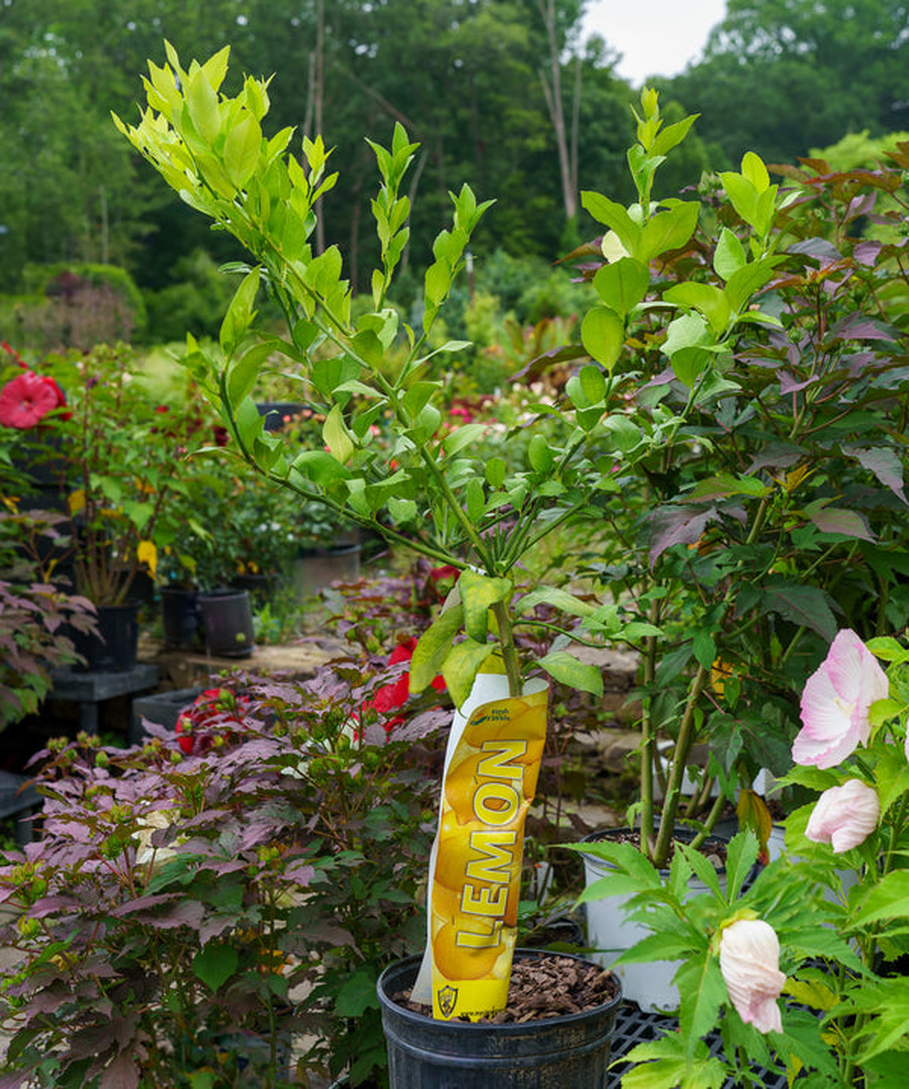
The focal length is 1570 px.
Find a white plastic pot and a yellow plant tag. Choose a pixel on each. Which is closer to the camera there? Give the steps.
White plastic pot: pixel (627, 935), depth ≈ 192.7 cm
Yellow plant tag: pixel (484, 854), depth ≈ 150.3 cm
Comparison: 150.3 < 192.7
Closer to the camera: yellow plant tag
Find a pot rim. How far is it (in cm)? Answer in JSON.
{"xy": [503, 1026], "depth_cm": 146.3}
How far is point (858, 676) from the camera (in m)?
1.312
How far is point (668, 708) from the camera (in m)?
1.992
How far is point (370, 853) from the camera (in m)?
1.844
